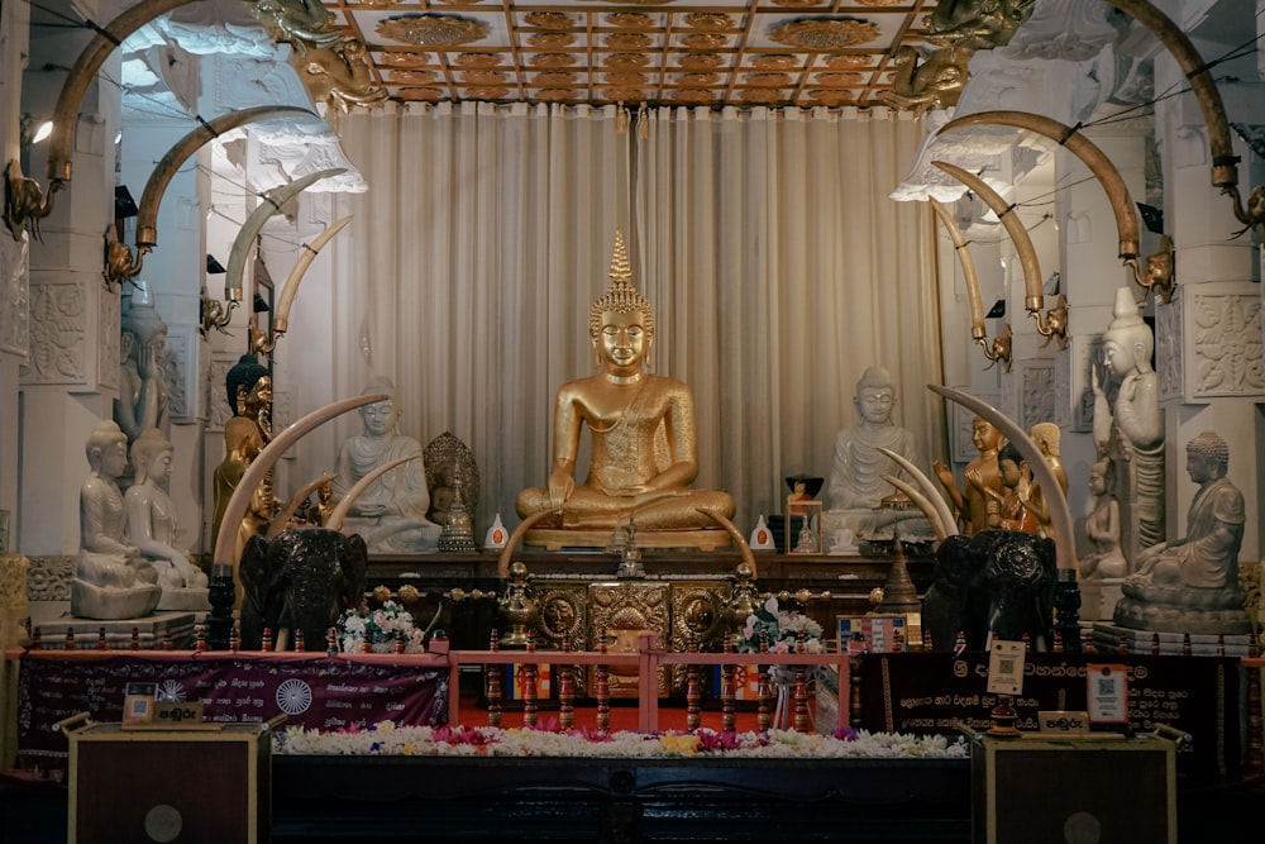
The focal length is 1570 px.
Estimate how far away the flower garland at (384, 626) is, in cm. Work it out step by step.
Opposite edges: (332, 631), (421, 630)
Physical size ~ 34.0 cm
Apparent size = sqrt((421 - 332)**2 + (631 - 630)**2) = 89 px
Distance = focal length * physical size / apparent size = 1570 * 34.0 / 89 = 599.8 cm
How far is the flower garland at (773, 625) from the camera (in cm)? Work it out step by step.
Opposite edges: (736, 634), (823, 633)
Physical size ~ 33.5 cm
Apparent size = sqrt((823 - 736)**2 + (634 - 633)**2) = 87 px
Distance = focal length * physical size / apparent size = 1570 * 33.5 / 87 = 604.5 cm
